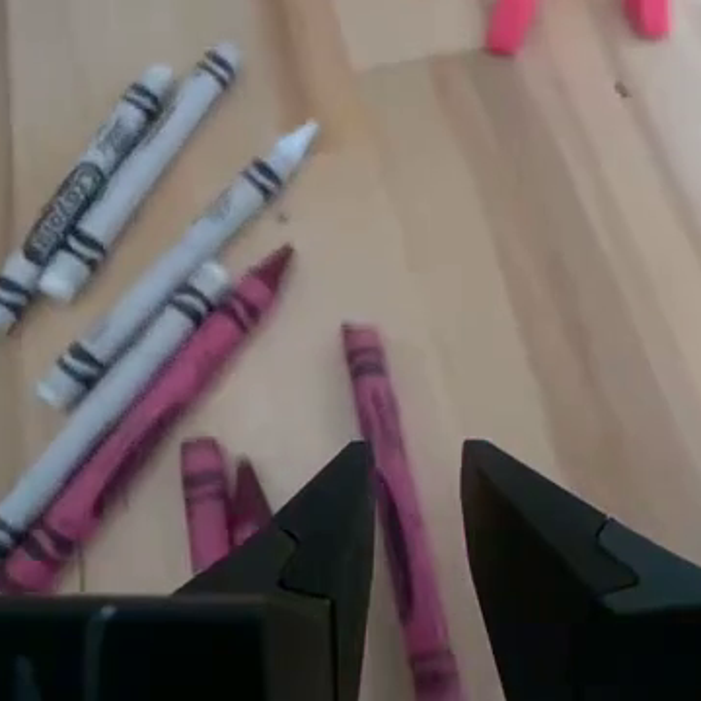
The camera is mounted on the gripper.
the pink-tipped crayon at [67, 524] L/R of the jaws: left
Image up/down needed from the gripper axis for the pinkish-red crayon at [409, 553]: down
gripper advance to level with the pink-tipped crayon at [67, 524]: 0.8 cm
